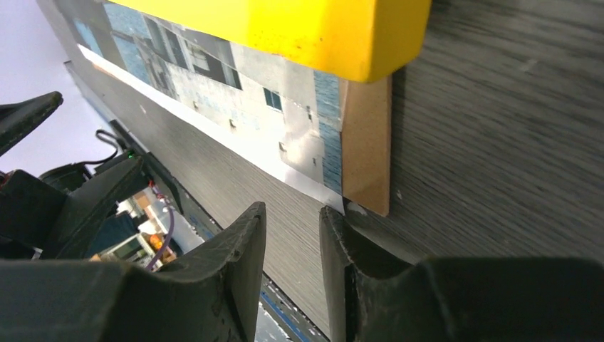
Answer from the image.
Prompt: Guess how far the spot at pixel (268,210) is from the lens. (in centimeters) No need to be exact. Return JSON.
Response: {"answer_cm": 21}

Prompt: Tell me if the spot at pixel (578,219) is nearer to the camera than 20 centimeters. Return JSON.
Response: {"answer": true}

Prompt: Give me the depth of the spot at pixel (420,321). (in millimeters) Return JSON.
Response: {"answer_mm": 38}

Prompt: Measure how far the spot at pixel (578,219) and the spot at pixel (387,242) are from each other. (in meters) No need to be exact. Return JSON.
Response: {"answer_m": 0.07}

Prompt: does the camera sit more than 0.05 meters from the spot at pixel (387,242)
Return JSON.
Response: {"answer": true}

